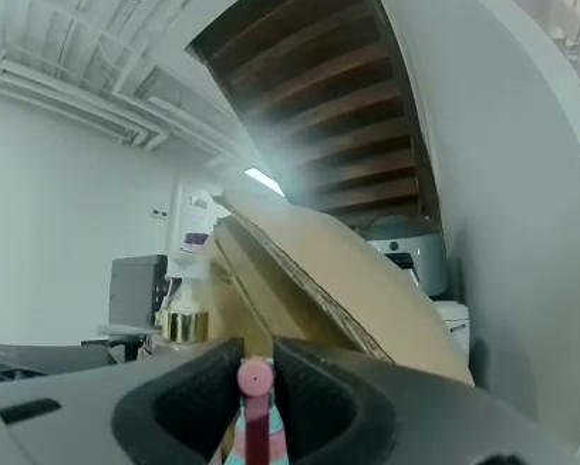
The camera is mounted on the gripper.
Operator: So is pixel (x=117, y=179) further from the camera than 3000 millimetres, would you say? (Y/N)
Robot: N
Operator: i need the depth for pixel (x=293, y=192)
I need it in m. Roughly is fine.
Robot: 2.16 metres from the camera.
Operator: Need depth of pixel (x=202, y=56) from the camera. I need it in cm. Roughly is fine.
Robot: I'd estimate 125 centimetres.
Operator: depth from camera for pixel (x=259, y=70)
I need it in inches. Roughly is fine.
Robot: Roughly 52 inches.
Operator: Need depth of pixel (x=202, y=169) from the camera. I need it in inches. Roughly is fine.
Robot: Depth: 108 inches.
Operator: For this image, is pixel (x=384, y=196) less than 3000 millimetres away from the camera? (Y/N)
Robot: Y
